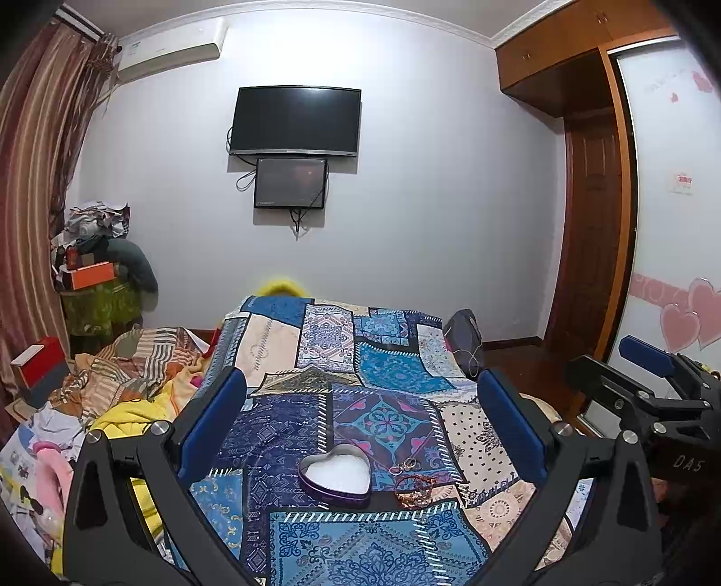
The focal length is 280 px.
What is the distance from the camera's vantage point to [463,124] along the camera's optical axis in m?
1.547

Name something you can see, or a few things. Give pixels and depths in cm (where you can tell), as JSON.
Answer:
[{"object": "orange box", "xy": [93, 275]}, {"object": "patchwork bedspread", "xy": [383, 361], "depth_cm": 82.7}, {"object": "TV", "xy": [295, 122], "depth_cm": 132.4}, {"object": "purple heart-shaped tin", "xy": [336, 474], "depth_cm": 31.1}]

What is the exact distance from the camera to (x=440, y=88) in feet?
4.778

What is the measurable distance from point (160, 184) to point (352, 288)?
56.27 inches

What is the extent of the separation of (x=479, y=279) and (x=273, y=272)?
1.391 metres

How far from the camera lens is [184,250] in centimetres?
144.8

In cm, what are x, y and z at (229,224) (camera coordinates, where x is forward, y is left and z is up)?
(147.2, 78.2, 38.8)

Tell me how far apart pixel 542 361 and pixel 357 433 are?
2072mm

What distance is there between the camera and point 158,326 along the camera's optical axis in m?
1.520

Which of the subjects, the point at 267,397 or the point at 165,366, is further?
the point at 165,366

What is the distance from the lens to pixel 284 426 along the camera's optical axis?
0.402m

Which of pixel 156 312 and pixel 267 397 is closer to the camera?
pixel 267 397

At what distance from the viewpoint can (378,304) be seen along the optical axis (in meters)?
1.768

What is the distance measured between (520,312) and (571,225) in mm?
851

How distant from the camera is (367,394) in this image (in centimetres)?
51.6

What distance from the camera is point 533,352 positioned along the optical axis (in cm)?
196.9

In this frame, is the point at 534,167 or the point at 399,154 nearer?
the point at 399,154

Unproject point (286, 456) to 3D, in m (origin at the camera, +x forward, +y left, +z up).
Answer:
(0.350, 0.112, -0.248)
